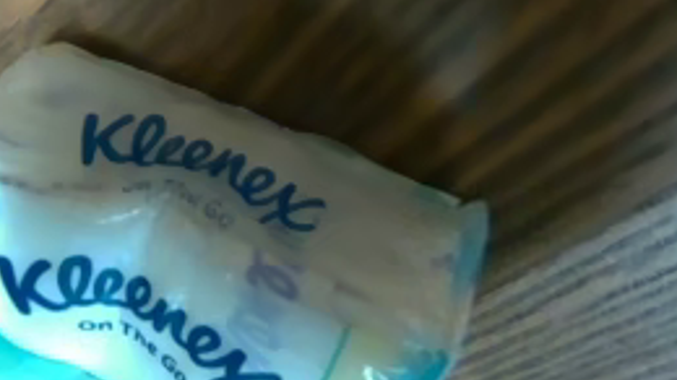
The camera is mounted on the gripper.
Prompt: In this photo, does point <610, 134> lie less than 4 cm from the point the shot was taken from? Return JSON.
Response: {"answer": false}

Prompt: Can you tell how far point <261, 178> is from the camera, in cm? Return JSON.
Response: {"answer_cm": 8.4}

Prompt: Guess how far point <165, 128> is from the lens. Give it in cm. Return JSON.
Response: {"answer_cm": 8.5}

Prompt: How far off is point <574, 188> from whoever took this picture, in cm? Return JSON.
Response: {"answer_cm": 8.9}

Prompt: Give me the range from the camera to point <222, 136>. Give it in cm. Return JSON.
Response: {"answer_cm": 8.7}

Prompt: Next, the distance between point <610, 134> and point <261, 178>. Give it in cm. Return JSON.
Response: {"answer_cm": 3.4}

